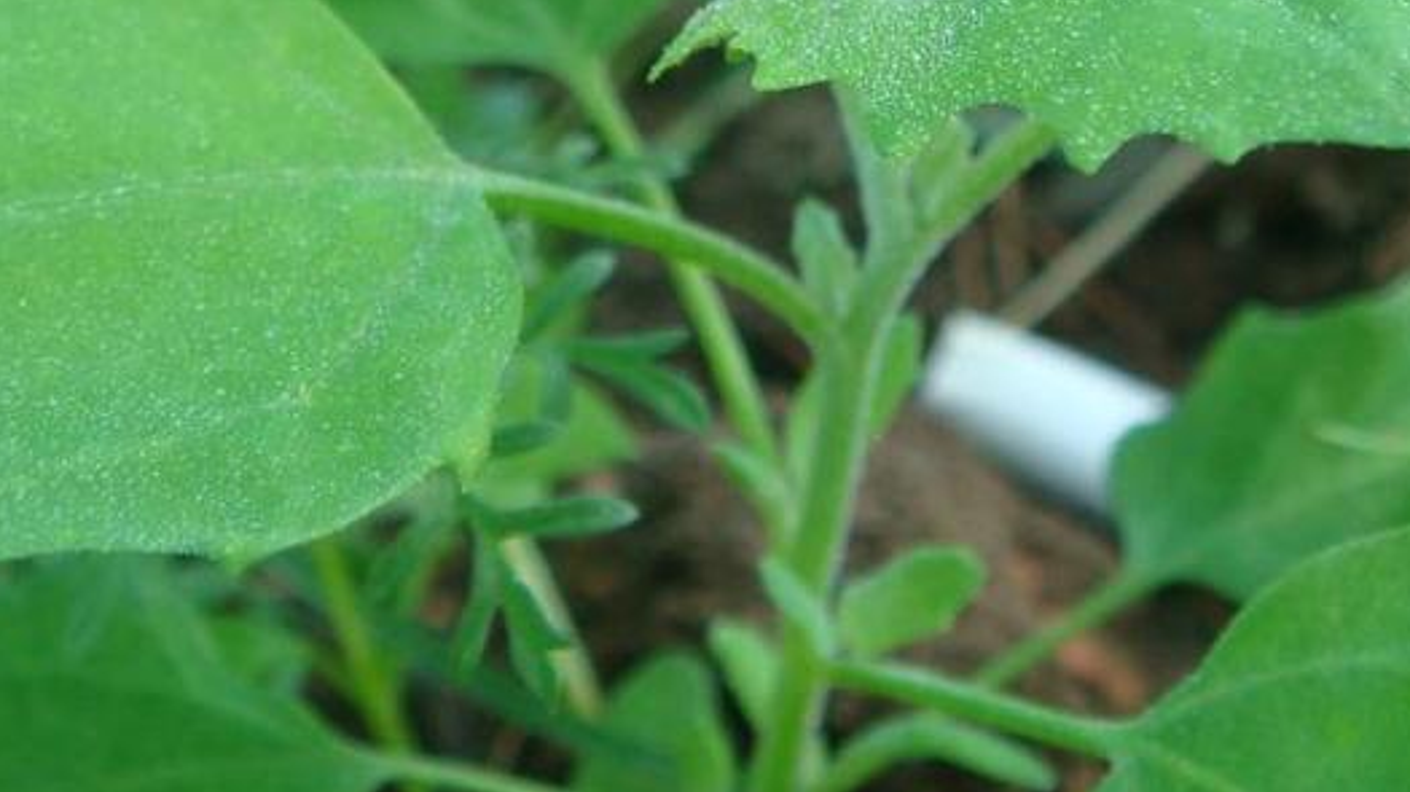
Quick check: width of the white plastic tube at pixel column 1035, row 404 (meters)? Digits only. 0.009
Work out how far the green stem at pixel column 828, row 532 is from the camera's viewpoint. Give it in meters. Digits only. 0.216
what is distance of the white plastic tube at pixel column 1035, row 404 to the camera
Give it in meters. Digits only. 0.270
